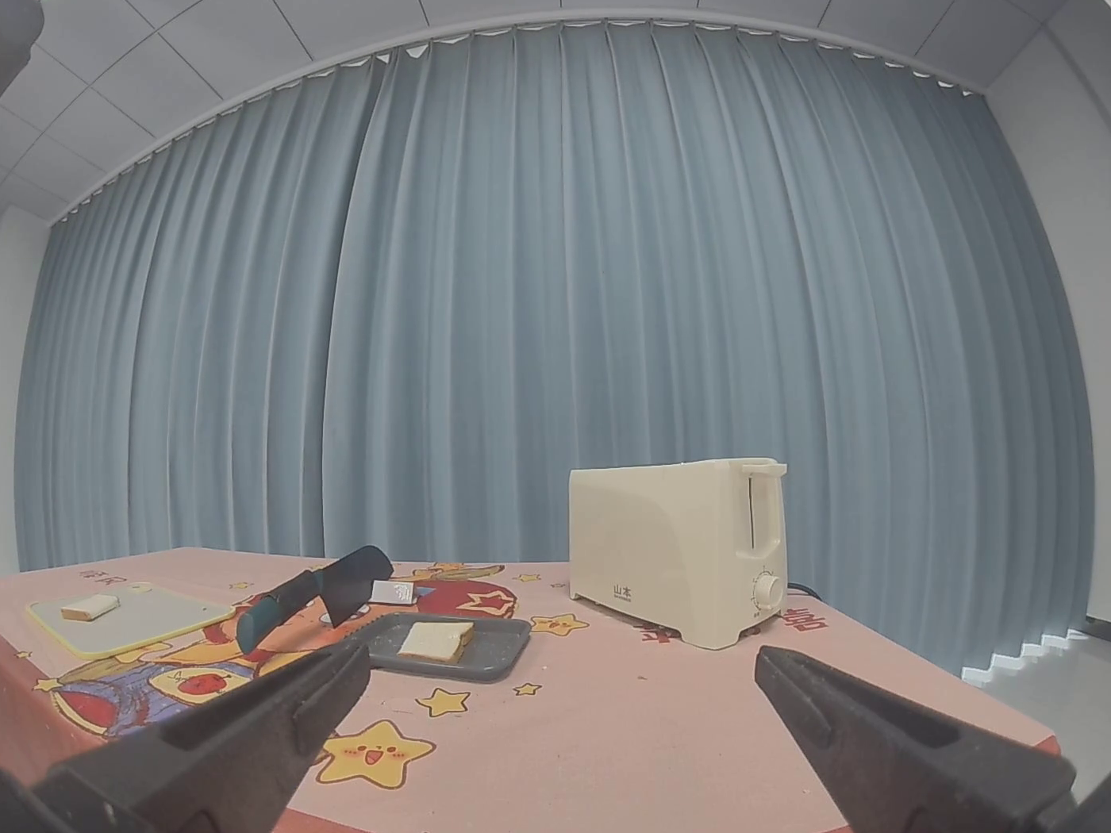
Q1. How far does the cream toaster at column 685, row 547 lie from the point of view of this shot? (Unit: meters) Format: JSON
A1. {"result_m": 0.344}

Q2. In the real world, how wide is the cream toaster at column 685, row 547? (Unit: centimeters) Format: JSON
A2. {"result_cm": 14.9}

